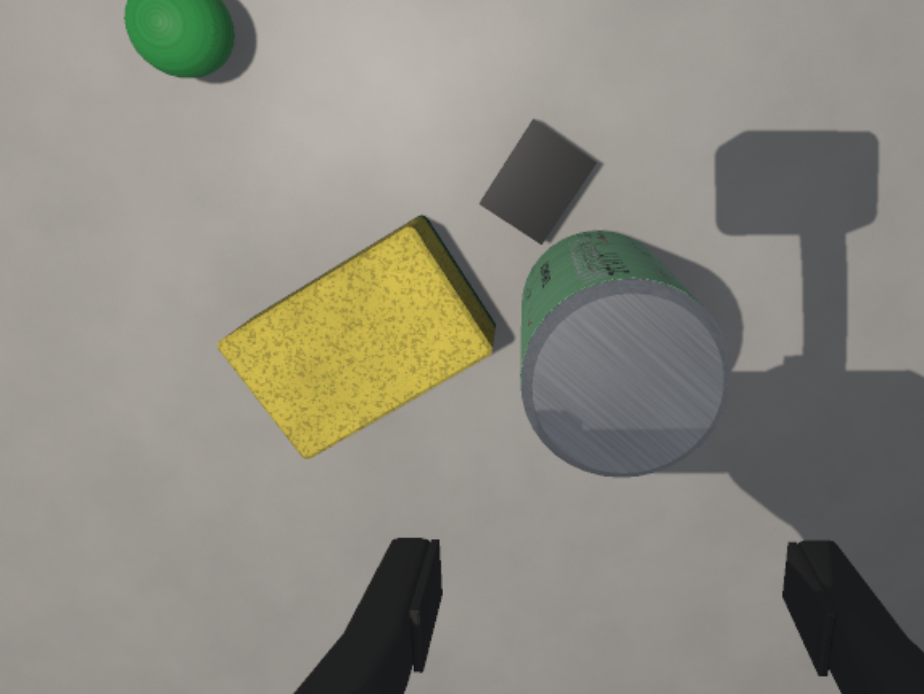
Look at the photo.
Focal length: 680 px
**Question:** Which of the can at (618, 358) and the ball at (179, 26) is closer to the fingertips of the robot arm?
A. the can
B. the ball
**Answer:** A

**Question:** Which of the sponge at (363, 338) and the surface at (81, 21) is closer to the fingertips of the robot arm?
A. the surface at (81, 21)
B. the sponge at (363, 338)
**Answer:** B

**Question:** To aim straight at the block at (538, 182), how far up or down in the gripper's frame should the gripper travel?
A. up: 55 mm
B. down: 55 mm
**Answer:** A

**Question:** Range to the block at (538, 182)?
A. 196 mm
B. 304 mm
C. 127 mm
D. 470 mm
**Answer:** B

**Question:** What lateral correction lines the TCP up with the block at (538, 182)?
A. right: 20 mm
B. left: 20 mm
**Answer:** B

